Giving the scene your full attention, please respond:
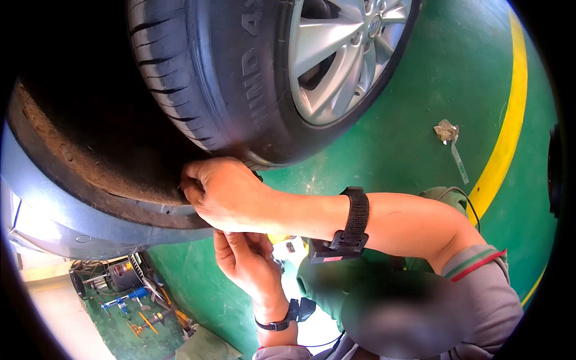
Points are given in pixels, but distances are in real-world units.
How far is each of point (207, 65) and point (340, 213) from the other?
6.40 inches

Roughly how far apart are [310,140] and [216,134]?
208 millimetres

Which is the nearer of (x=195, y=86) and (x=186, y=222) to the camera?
(x=195, y=86)

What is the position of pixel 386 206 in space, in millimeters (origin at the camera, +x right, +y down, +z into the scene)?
(105, 35, 160)

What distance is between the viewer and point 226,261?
0.712 ft

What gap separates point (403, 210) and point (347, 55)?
25.8cm

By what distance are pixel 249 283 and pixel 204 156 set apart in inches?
6.71

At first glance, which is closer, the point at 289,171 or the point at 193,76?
the point at 193,76

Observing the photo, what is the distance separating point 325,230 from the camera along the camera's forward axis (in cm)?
16.7

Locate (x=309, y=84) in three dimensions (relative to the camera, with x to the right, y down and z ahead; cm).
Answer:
(5.0, -15.2, 29.7)

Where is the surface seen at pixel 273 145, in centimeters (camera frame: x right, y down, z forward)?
(-1.0, -3.3, 23.1)

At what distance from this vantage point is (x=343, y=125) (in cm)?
44.4

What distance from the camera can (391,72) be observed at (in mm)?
438

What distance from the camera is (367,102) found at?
465mm

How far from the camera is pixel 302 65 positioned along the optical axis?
0.184 metres

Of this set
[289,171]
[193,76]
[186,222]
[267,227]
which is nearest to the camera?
[193,76]

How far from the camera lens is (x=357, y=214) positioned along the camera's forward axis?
0.520 feet

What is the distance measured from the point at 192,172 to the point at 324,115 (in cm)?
27.4

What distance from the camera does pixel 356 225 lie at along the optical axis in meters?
0.157

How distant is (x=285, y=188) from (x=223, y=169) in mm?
553

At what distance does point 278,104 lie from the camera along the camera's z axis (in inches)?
7.21

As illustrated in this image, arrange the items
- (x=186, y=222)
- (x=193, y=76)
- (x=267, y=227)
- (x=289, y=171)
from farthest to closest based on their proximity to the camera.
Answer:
(x=289, y=171), (x=186, y=222), (x=267, y=227), (x=193, y=76)
